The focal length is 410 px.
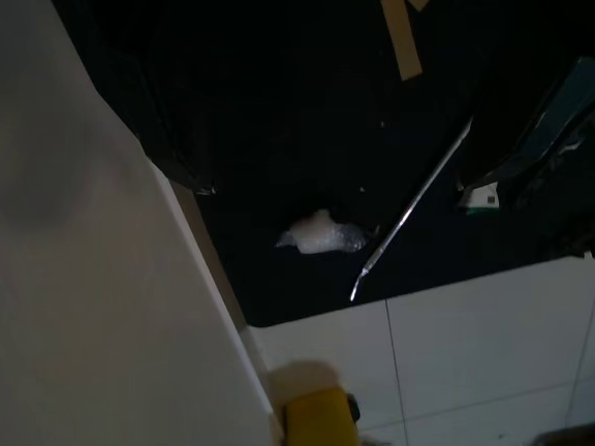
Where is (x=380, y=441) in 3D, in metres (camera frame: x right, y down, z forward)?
(0.260, 0.684, 1.263)

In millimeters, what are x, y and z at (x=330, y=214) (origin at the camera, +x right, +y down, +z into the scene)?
(61, -17, 779)

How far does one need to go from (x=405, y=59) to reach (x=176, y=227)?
460mm

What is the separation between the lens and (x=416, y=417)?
1213 mm

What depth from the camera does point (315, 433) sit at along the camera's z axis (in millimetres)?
1008

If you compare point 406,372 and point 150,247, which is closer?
point 150,247

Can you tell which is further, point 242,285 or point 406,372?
point 406,372

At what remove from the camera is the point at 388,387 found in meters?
1.123

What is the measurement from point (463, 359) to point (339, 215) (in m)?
0.599

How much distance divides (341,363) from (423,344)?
215 millimetres

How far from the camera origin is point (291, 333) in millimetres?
981

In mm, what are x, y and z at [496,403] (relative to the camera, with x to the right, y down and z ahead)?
(597, 542, 1211)

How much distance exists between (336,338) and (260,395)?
22.4 cm

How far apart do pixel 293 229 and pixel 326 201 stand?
0.084 meters

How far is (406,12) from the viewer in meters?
0.629

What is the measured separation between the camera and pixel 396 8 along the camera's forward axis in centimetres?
62.4

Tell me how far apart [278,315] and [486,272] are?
1.582 feet

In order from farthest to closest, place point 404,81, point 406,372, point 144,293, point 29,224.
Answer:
point 406,372 > point 404,81 > point 144,293 > point 29,224

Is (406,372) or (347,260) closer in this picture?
(347,260)

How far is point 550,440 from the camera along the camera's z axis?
1342mm

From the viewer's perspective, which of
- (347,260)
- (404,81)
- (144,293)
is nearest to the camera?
(144,293)

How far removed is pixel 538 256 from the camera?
914 millimetres

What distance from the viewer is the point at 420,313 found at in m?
0.983
